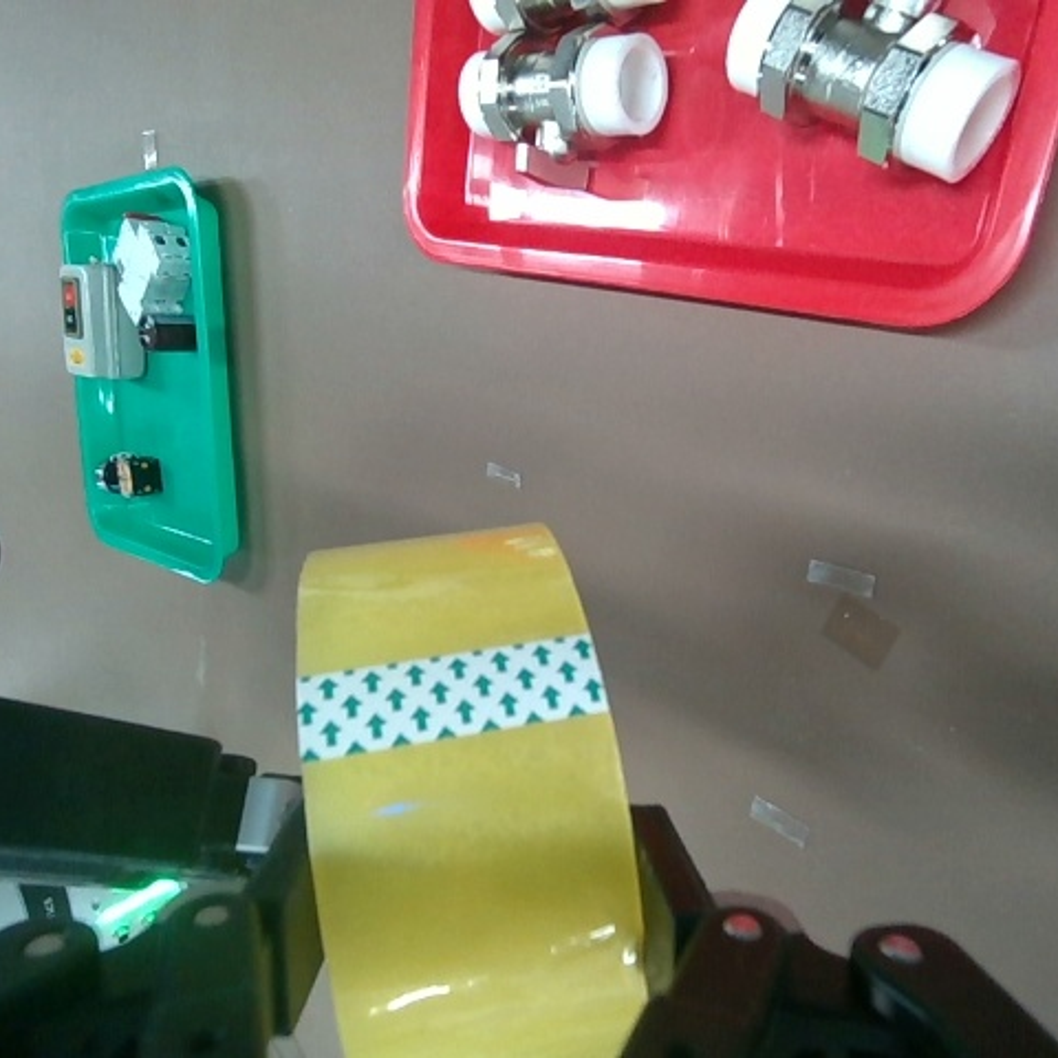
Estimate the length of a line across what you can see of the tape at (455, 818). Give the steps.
Physical size ≈ 4.9 cm
Opposite edges: (306, 822), (621, 784)
Size in pixels = √((621 − 306)² + (822 − 784)²) = 317 px
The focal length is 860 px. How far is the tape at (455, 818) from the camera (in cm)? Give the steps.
Depth = focal length × physical size ÷ size in pixels = 860 × 4.9 ÷ 317 = 13.3 cm
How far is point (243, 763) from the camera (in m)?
0.250
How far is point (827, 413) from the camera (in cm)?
37.7
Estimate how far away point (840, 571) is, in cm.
38.5
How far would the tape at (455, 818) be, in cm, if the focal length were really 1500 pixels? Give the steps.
Depth = focal length × physical size ÷ size in pixels = 1500 × 4.9 ÷ 317 = 23.2 cm
